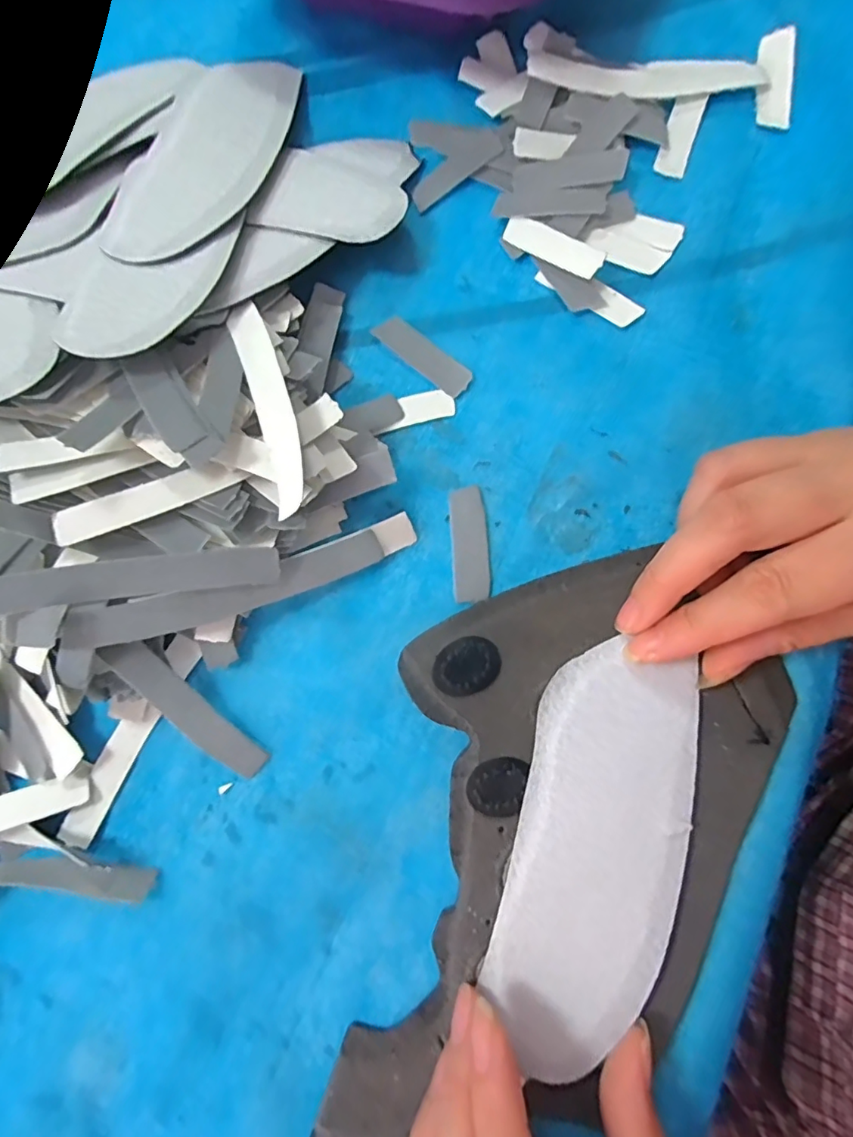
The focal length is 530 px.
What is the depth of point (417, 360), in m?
0.218
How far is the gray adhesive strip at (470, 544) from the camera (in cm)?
20.5
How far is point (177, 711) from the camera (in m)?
0.189
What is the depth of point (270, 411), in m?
0.180
